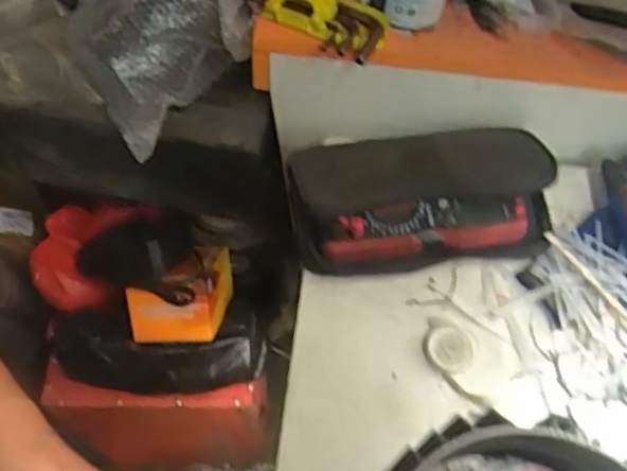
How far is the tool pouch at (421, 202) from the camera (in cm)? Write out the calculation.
Opposite edges: (290, 207), (556, 176)
True size ≈ 24.8 cm
Size in pixels = √((556 − 290)² + (207 − 176)²) = 268 px
Focal length ≈ 660 px
Depth = focal length × true size ÷ size in pixels = 660 × 24.8 ÷ 268 = 61.1 cm
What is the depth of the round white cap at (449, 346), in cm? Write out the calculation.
Opposite edges: (423, 348), (474, 348)
True size ≈ 4.4 cm
Size in pixels = 474 − 423 = 51 px
Depth = focal length × true size ÷ size in pixels = 660 × 4.4 ÷ 51 = 56.9 cm
